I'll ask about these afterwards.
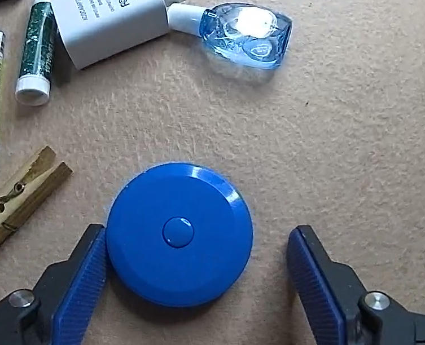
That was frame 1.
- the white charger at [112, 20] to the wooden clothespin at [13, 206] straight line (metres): 0.085
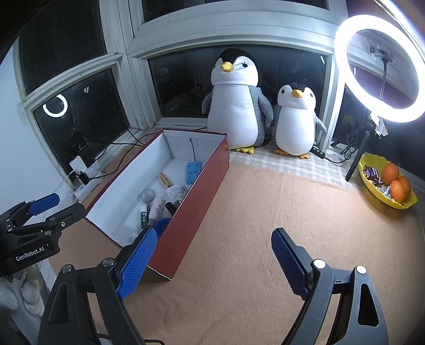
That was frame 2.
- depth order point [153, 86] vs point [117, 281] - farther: point [153, 86]
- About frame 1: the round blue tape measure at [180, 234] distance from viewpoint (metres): 0.109
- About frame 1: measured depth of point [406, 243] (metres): 0.127
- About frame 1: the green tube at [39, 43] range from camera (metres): 0.134
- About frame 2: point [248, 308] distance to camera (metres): 0.206
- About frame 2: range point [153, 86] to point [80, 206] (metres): 0.622
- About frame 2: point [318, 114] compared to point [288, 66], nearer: point [288, 66]
